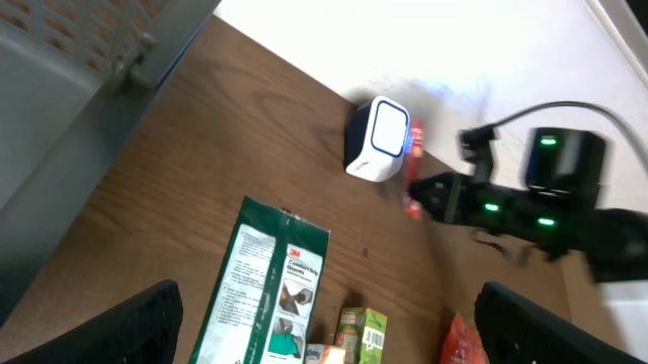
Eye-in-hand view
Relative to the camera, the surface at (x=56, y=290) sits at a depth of 30 cm.
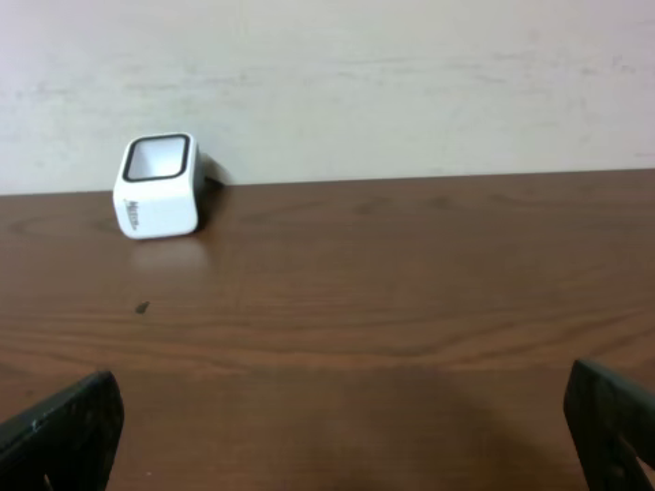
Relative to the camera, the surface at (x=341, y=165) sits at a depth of 60 cm.
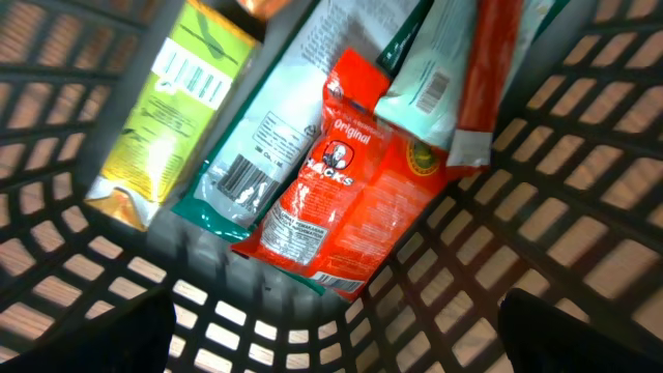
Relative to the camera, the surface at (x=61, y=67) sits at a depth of 16 cm.
